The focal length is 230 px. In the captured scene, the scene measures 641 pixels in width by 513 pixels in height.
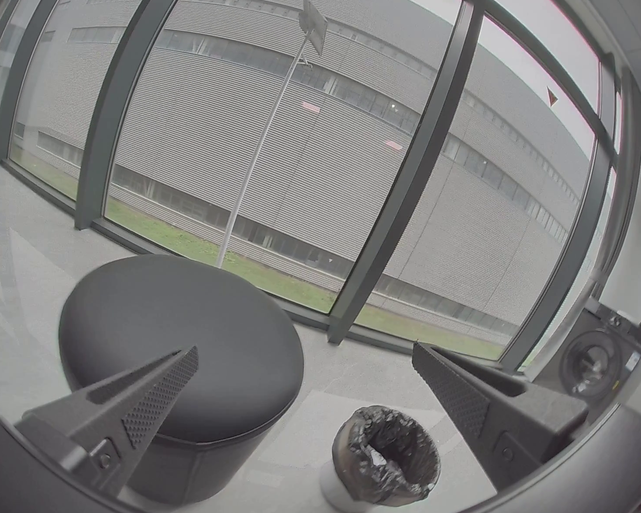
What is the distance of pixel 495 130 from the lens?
0.86 meters

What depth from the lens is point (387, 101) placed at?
2.690ft

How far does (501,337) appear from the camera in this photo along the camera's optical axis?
1476mm

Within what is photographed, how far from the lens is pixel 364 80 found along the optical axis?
0.78m

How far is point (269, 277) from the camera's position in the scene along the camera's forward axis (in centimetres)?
115.2

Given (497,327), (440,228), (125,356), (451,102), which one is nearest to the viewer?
(125,356)

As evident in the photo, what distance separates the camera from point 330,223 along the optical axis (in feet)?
3.41

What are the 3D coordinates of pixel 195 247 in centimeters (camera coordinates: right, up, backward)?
(-63.7, 3.5, -105.9)

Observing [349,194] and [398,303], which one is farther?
[398,303]

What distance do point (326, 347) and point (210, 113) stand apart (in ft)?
3.87

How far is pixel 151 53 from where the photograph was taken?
0.64m

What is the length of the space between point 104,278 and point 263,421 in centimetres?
26.0

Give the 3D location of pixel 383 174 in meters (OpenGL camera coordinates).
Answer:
(0.284, 0.359, -0.957)

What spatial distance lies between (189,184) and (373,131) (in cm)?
87.1

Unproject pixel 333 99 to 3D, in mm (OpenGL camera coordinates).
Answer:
(63, 647, -811)

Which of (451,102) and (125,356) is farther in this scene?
(451,102)

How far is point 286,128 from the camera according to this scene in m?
0.85

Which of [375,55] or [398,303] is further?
[398,303]

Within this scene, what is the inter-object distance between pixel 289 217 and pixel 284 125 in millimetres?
404

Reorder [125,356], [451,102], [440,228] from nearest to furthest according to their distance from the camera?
1. [125,356]
2. [451,102]
3. [440,228]

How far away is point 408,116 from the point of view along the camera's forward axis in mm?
850

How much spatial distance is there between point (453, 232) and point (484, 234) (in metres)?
0.21

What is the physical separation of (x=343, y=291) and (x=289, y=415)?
627 mm
